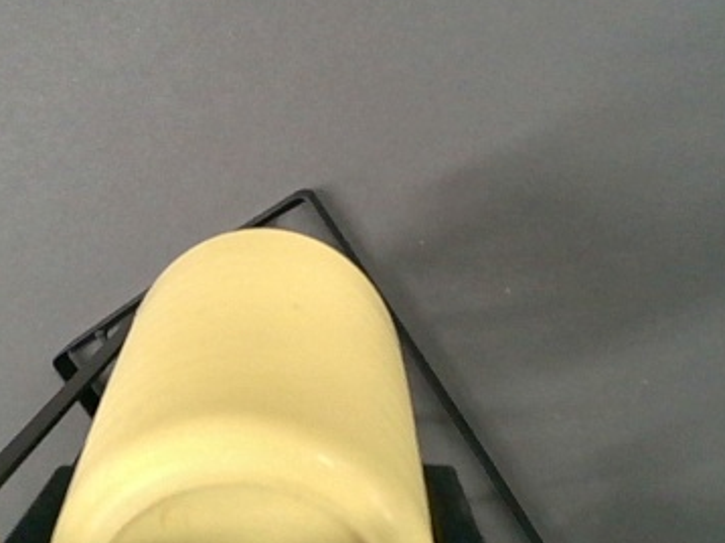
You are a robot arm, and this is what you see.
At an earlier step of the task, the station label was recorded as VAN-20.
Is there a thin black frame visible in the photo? Yes, there is.
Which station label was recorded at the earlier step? The recorded station label was VAN-20.
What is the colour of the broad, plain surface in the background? The background surface is grey.
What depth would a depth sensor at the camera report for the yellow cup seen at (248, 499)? About 10.6 cm.
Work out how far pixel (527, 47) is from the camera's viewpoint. About 28.3 cm.
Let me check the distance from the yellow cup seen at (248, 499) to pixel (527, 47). About 22.1 cm.
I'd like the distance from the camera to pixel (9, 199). About 30.7 cm.
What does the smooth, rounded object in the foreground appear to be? An upside-down cup.
